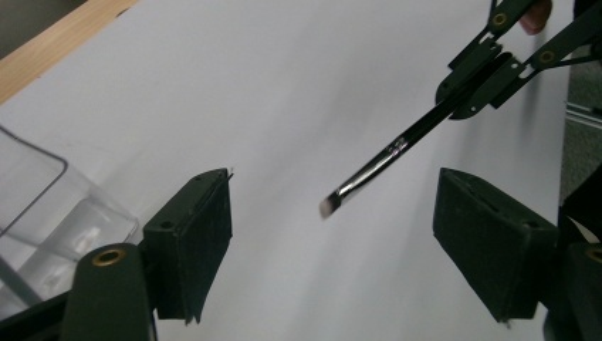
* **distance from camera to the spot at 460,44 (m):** 0.340
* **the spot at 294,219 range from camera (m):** 0.241
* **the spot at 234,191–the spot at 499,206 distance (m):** 0.207
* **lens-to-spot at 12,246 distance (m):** 0.226
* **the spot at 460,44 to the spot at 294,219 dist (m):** 0.274
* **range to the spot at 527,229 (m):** 0.064
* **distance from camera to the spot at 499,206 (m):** 0.074
